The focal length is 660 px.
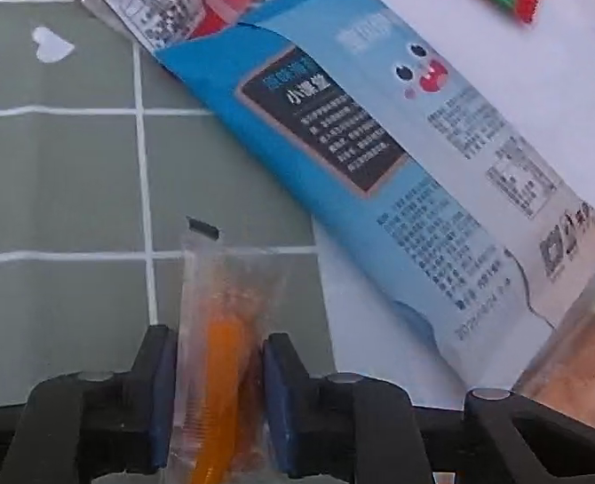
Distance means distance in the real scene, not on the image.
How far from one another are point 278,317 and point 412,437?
3.81 inches

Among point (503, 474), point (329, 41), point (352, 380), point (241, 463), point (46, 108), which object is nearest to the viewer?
point (503, 474)

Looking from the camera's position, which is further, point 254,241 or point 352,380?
point 254,241

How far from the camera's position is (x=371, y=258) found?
183mm

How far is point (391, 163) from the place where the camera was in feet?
0.636

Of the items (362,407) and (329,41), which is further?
(329,41)

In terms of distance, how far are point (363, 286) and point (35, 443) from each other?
0.127m

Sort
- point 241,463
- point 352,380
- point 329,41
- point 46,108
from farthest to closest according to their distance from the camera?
1. point 329,41
2. point 46,108
3. point 241,463
4. point 352,380

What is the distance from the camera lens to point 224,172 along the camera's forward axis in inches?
7.71

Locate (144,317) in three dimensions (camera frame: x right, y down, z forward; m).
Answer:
(-0.040, 0.020, 0.171)

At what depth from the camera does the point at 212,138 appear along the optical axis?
7.84 inches

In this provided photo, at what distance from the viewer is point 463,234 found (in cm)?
19.0

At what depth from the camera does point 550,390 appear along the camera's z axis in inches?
6.84

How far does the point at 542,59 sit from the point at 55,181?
0.201 metres

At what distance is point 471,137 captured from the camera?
20.9 cm

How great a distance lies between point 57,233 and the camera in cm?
17.3

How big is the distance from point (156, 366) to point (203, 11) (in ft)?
0.455

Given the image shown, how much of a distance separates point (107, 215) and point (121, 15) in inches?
2.74

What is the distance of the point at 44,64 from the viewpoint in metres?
0.193

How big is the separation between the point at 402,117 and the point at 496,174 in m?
0.035

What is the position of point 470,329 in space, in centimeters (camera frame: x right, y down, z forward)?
(4.8, 2.5, 18.1)

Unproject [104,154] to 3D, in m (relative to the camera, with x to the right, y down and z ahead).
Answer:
(-0.056, -0.025, 0.186)
